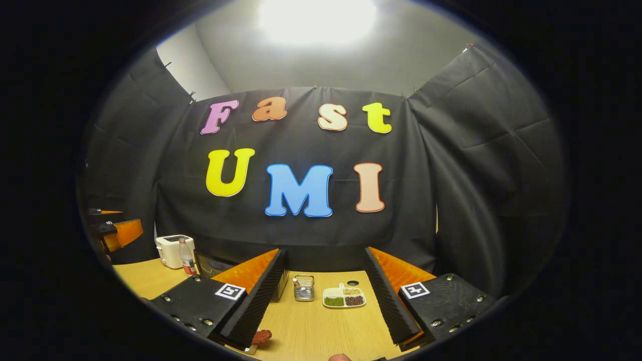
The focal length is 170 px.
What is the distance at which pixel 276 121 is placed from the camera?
914 mm

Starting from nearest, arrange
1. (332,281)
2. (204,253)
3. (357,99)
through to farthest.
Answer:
(204,253) → (332,281) → (357,99)

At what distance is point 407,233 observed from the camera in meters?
0.769

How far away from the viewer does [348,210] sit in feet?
2.670

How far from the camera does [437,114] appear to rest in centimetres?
73.1

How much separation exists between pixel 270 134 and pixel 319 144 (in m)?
0.307

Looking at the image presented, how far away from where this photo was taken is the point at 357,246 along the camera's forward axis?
0.771 metres

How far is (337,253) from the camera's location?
0.761 meters

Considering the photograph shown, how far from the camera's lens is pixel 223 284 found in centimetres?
6.7

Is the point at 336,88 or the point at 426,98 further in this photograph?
the point at 336,88

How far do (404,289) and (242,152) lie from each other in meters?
0.985

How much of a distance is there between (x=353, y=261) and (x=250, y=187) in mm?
712

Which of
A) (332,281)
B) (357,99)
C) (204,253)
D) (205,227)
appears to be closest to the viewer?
(204,253)

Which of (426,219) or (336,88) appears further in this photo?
(336,88)

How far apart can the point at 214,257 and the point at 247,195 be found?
45.6cm

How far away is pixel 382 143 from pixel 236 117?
989 mm

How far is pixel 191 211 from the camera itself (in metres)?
0.758

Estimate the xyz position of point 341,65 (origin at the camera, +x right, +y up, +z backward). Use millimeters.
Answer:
(207, 1484, -1329)

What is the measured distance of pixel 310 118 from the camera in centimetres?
93.0

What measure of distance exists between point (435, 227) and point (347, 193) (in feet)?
1.903

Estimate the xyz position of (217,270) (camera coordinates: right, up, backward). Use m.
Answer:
(-0.362, -0.339, -0.394)

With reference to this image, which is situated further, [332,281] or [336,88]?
[336,88]

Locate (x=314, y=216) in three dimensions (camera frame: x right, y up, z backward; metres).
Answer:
(-0.042, -0.186, -0.800)
